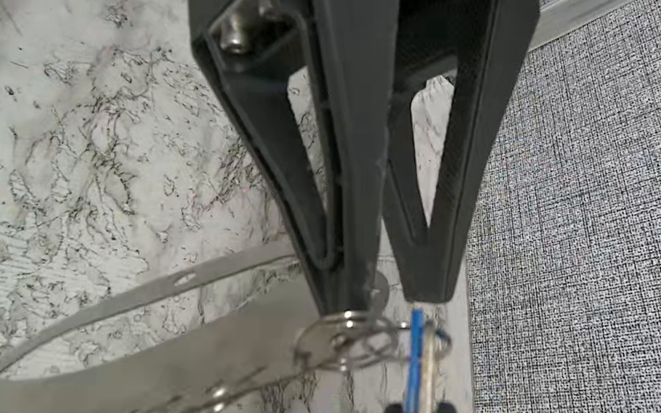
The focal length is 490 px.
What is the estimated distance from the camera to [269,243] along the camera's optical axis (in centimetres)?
48.6

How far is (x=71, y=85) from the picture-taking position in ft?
1.310

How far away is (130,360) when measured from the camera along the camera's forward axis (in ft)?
1.244

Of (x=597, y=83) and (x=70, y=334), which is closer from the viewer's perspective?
(x=70, y=334)

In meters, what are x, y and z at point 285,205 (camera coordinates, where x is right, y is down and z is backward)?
(-0.010, -0.001, -0.127)

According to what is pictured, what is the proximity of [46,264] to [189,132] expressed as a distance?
146 mm

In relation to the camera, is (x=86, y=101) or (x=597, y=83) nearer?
(x=86, y=101)

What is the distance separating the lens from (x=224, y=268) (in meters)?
0.449

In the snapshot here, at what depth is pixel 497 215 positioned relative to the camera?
2.474 ft

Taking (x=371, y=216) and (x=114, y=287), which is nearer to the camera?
(x=371, y=216)

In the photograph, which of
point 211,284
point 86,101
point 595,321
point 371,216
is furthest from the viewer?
point 595,321

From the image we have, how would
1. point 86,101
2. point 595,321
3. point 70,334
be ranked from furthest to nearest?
point 595,321
point 86,101
point 70,334

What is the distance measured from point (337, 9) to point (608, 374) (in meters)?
0.635

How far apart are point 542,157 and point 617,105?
134 mm

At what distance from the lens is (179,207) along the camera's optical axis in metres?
0.434

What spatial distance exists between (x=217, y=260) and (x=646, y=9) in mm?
685

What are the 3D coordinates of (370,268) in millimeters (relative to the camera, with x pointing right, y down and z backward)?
(10, 13, -111)

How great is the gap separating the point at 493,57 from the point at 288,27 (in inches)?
2.04

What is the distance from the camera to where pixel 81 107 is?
0.401 meters

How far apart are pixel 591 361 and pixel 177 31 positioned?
1.940ft

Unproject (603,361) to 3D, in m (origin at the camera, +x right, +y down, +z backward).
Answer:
(0.344, 0.184, -0.579)

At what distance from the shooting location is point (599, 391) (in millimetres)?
574

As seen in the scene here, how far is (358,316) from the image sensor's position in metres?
0.116
